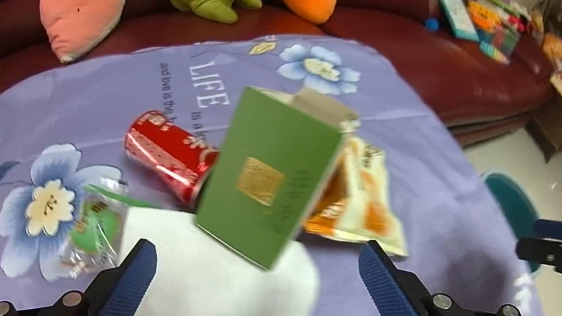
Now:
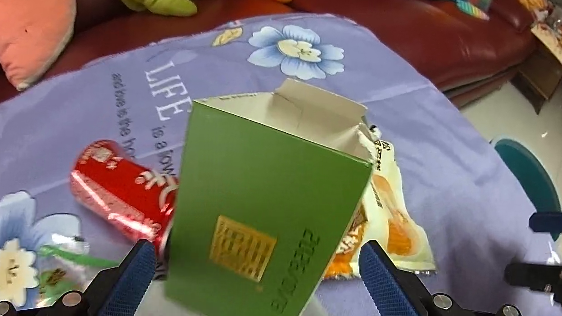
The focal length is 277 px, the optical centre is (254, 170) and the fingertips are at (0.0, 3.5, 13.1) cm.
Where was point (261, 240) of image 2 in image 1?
[275, 175]
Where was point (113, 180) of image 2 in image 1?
[164, 139]
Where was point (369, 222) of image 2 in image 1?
[351, 197]
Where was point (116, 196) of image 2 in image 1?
[165, 150]
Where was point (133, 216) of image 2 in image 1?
[177, 166]
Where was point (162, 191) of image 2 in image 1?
[202, 152]
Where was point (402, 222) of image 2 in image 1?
[381, 210]
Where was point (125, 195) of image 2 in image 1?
[173, 151]
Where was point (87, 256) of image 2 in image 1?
[126, 197]
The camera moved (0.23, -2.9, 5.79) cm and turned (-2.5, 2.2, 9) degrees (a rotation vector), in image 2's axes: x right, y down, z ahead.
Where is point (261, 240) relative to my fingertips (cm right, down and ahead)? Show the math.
In image 1: (275, 175)
Lens distortion: small
Corrected for the turn = (275, 175) rotated by (2.5, -2.2, -9) degrees = (264, 160)
Shift in y = 160 - 240 = -80 px
Pixels from centre = 160 - 170 = -10 px
Depth = (focal length * move down - pixels from centre * move ahead) / shift = (277 * (-2.9) - (-10) * 5.79) / (-80) = (-803.3 - (-57.9)) / (-80) = -745.4 / (-80) = 9.3 cm
Right of the camera = (x - centre x) * depth / focal length = (261 - 254) * 9.3 / 277 = 0.2 cm
Down from the camera = (y - centre y) * depth / focal length = (240 - 170) * 9.3 / 277 = 2.4 cm
From the fingertips = (right, down, depth) - fingertips = (0.2, 2.4, 9.3) - (0.0, 3.5, 13.1) = (0.2, -1.1, -3.8) cm
Would the fingertips close on that exact spot? no
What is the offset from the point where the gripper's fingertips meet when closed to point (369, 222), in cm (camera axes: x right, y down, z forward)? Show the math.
In image 1: (351, 197)
Lens distortion: small
Corrected for the turn = (351, 197) rotated by (2.5, -2.2, -9) degrees = (341, 170)
Shift in y = 170 - 222 = -52 px
Pixels from centre = 170 - 170 = 0 px
Depth = (focal length * move down - pixels from centre * move ahead) / shift = (277 * (-2.9) - 0 * 5.79) / (-52) = (-803.3 - 0) / (-52) = -803.3 / (-52) = 15.4 cm
Right of the camera ~ 6.9 cm
Down from the camera ~ 3.1 cm
From the fingertips = (right, down, depth) - fingertips = (6.9, 3.1, 15.4) - (0.0, 3.5, 13.1) = (6.9, -0.4, 2.3) cm
Would the fingertips close on that exact spot? no
